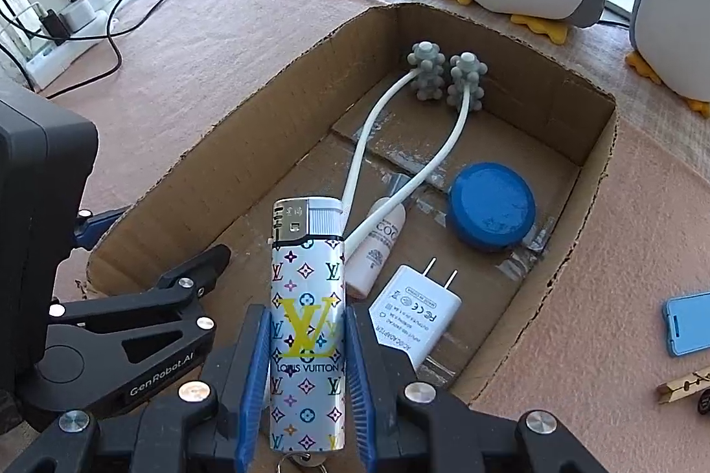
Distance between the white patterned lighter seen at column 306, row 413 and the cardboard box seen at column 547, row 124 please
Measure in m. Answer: 0.219 m
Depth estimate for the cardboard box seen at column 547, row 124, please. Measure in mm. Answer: 215 mm
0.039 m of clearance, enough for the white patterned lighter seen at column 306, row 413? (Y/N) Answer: Y
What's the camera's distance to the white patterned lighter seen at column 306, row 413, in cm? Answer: 10.4 cm
